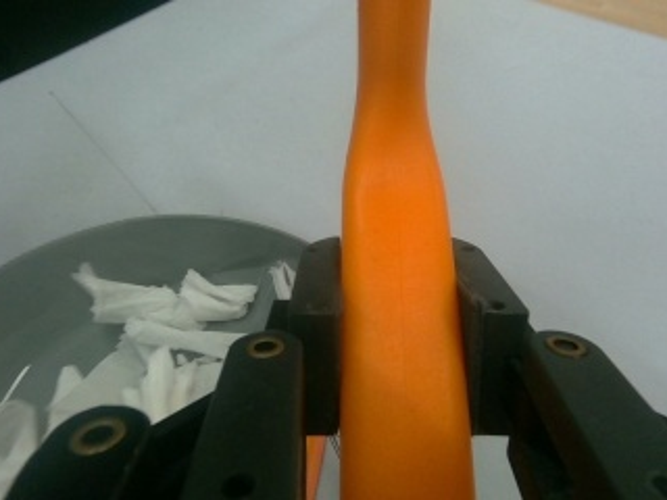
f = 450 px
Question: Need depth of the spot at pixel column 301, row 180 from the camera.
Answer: It's roughly 245 millimeters from the lens.

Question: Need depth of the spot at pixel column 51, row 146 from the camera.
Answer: It's roughly 296 millimeters from the lens.

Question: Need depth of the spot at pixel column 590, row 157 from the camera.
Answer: It's roughly 227 millimeters from the lens.

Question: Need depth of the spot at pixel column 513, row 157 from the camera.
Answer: It's roughly 235 millimeters from the lens.

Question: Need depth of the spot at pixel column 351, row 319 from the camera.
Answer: It's roughly 82 millimeters from the lens.

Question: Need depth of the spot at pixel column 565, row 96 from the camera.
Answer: It's roughly 256 millimeters from the lens.

